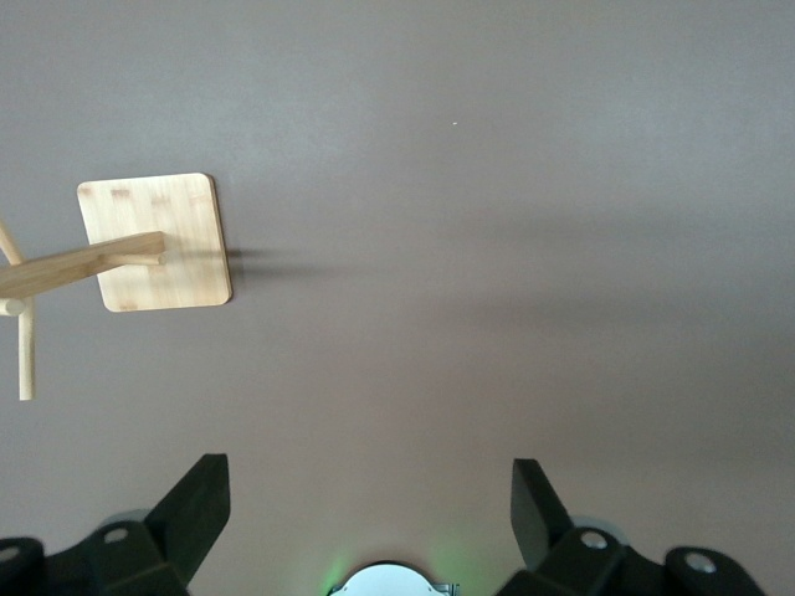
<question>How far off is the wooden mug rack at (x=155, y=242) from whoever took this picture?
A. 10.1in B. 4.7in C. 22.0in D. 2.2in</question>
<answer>C</answer>
